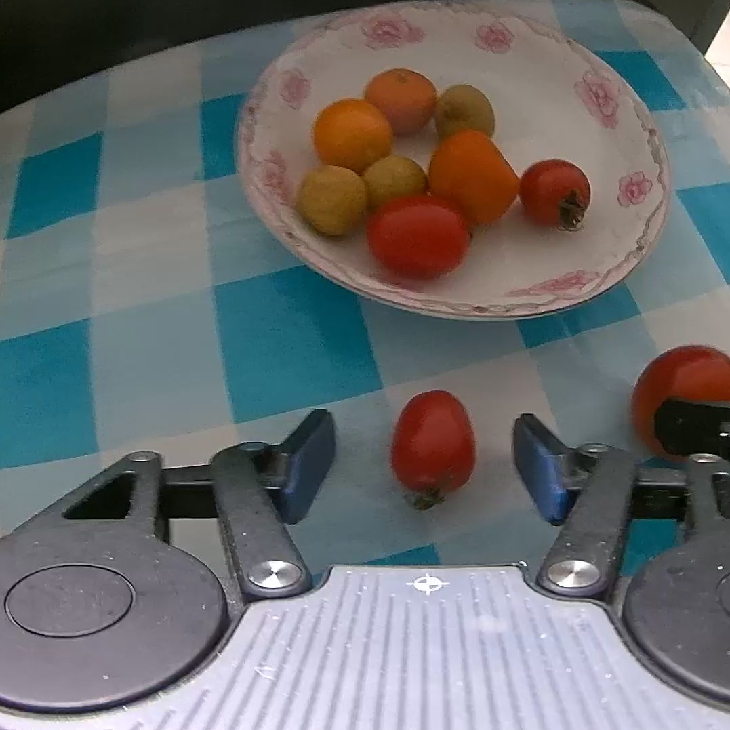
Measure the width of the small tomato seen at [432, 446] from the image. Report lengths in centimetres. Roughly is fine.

3 cm.

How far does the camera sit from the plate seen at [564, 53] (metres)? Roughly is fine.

0.23 m.

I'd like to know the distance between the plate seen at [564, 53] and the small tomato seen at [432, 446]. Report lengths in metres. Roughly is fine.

0.21 m.

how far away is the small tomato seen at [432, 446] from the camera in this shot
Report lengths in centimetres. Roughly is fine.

15 cm.

